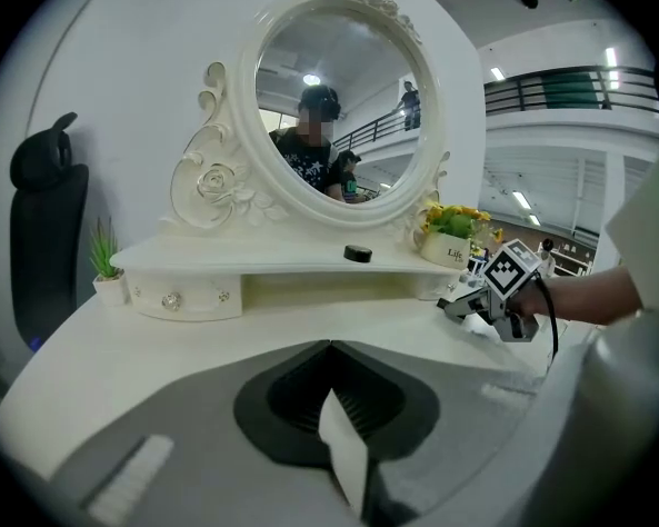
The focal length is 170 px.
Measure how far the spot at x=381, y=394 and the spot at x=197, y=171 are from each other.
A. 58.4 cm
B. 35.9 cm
B
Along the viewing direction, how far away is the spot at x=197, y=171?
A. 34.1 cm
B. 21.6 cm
B
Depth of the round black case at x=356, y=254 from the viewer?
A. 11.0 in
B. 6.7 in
A
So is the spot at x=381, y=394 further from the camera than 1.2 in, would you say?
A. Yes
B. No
A
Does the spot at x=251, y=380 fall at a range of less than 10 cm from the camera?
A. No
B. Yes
B
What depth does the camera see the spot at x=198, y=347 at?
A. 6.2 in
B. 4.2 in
A
